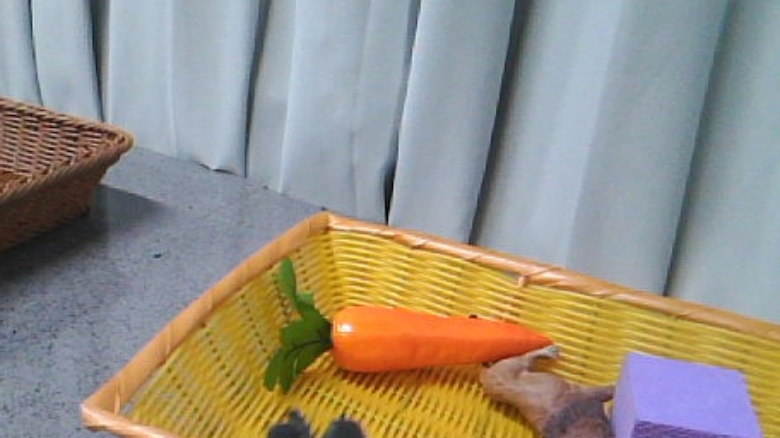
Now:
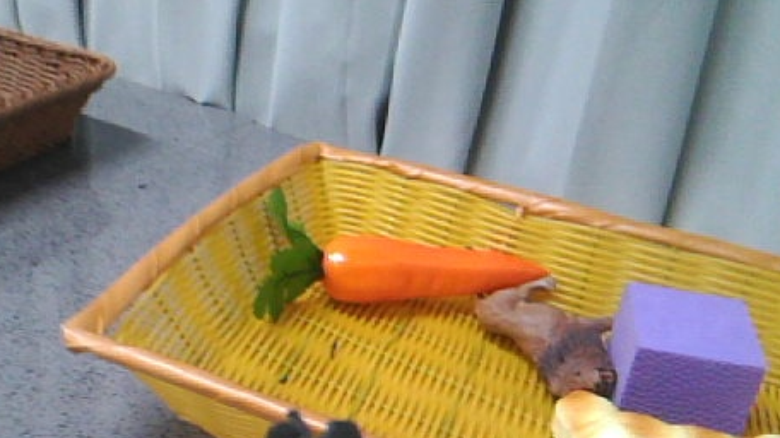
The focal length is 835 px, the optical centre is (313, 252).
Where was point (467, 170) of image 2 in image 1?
[472, 236]
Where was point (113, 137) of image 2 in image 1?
[130, 206]
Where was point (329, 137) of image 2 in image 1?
[338, 204]
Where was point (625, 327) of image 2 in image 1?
[624, 398]
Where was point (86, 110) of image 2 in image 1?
[104, 180]
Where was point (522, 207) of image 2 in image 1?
[524, 277]
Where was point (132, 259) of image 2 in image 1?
[148, 329]
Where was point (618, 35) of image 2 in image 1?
[614, 106]
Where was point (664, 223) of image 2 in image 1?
[665, 289]
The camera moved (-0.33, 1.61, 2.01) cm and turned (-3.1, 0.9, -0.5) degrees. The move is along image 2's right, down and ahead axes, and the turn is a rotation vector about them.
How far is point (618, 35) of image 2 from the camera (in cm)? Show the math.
Same point in image 1: (614, 106)
Lens distortion: small
Corrected for the turn = (614, 106) rotated by (3.1, -0.9, 0.5) degrees = (604, 63)
Disparity in y = 63 − 35 = 28 px
Pixels from centre = 63 − 252 = -189 px
Depth = (focal length × move down − pixels from centre × move ahead) / disparity = (835 × 1.61 − (-189) × 2.01) / 28 = (1344.35 − (-379.89)) / 28 = 1724.24 / 28 = 61.6 cm
